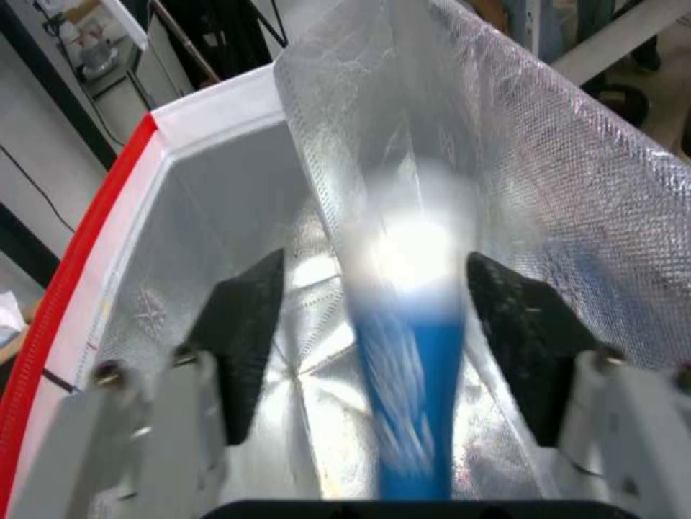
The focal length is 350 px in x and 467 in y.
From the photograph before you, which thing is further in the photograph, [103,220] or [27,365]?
[103,220]

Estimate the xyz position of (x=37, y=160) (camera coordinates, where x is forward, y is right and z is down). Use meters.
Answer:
(0.898, -0.804, -0.197)

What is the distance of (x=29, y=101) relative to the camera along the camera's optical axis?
0.931 metres

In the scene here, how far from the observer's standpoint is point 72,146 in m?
1.045

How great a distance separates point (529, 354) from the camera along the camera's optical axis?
8.7 centimetres

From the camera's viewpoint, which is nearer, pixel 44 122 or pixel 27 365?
pixel 27 365

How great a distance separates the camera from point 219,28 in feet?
6.799

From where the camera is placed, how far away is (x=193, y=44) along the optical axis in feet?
7.336

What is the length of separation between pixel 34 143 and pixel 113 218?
3.245 feet

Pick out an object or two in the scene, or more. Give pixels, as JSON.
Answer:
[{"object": "cup", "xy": [409, 339]}]

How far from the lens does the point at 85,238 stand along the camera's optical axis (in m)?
0.198

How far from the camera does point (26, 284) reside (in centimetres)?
74.4

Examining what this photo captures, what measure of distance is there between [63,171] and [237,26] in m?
1.303

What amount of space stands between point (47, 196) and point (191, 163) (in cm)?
90.5

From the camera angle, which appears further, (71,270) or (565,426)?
(71,270)

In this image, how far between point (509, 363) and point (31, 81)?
1322 mm

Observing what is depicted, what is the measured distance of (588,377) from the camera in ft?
0.244

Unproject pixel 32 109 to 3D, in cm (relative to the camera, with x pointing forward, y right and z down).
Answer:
(93.7, -84.9, -30.9)
